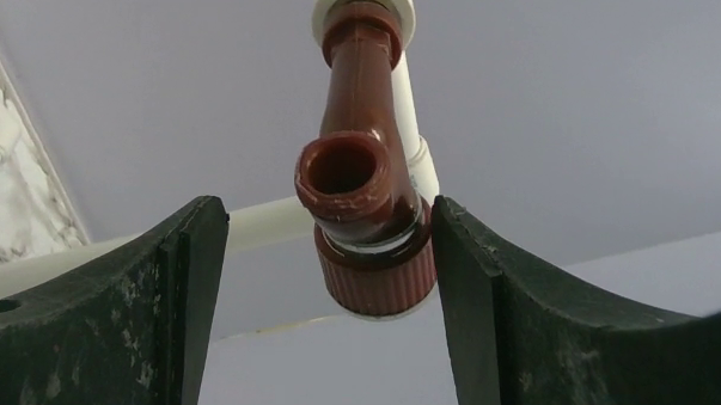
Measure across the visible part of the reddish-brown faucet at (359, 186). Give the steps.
True size ≈ 10.1 cm
Opposite edges: (331, 11), (381, 316)
Size in pixels = √((381 − 331)² + (316 − 11)²) = 309 px
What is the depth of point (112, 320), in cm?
7.6
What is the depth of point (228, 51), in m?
0.541
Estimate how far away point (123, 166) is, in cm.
58.8
